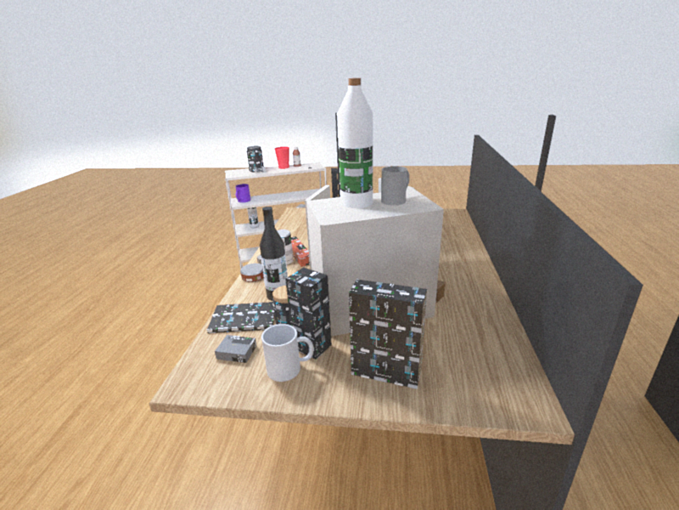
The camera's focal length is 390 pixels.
Question: Of the bottle at x=356, y=148 and the spot at pixel x=294, y=455, which sits deeper in the scene? Tell me briefly.
Answer: The spot at pixel x=294, y=455.

Question: Give the depth of the book at x=242, y=317 relative to the camera. Tell me briefly.
Answer: Roughly 1.16 metres from the viewpoint.

Question: Verify: the mug at x=394, y=184 has smaller depth from the camera than the spot at pixel x=333, y=459.
Answer: Yes

Question: How far away from the viewer does the spot at pixel x=452, y=243 sit? Tell me briefly.
Answer: It's 1.59 metres away.

Question: From where this photo was taken, how far away is the spot at pixel x=186, y=449? Tell me briefly.
Answer: Around 1.56 metres.

Question: What's the camera's distance to the spot at pixel x=327, y=337? Tell me briefly.
Answer: 1.02 metres, roughly.

